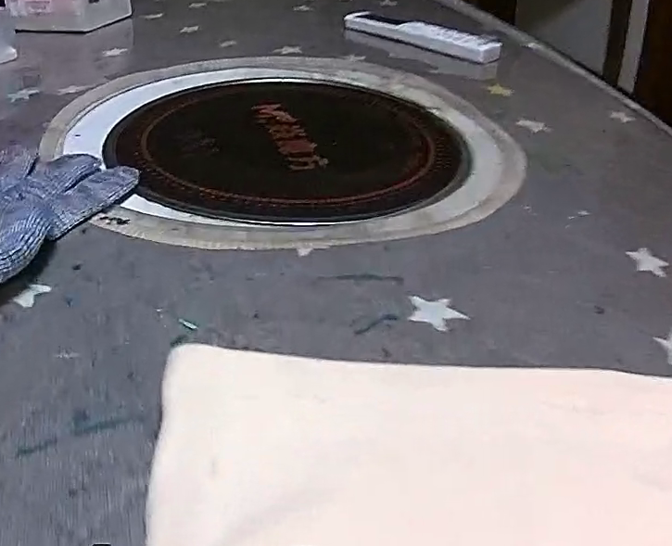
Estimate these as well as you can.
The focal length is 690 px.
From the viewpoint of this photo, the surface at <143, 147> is 17 inches away.
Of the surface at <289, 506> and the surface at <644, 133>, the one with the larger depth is the surface at <644, 133>.
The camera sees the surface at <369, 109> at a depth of 19 inches.
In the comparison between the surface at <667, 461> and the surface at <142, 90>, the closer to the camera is the surface at <667, 461>.
